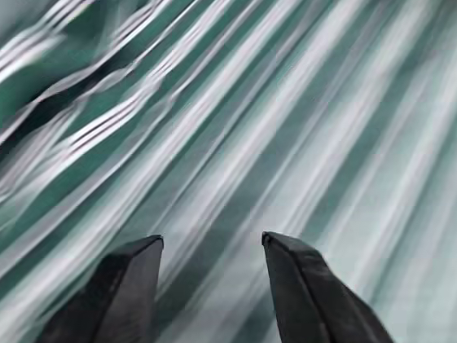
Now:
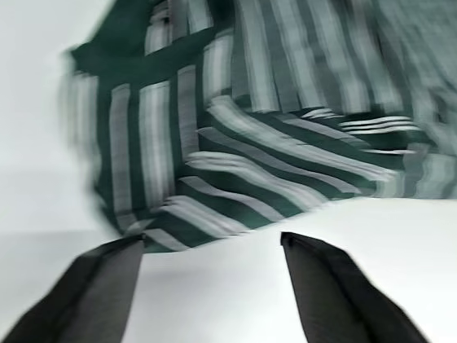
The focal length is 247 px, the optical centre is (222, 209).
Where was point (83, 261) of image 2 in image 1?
on the gripper
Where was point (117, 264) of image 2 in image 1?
on the gripper
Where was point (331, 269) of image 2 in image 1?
on the gripper
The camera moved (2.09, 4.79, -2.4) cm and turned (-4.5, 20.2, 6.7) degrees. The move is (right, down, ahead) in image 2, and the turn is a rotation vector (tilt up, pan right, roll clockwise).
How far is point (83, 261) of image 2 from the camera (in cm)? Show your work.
Match in image 1: it moves with the camera, so can't triangulate
Depth by eye: about 6.9 cm
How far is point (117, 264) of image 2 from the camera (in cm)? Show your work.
Match in image 1: it moves with the camera, so can't triangulate
Depth by eye: about 7.9 cm
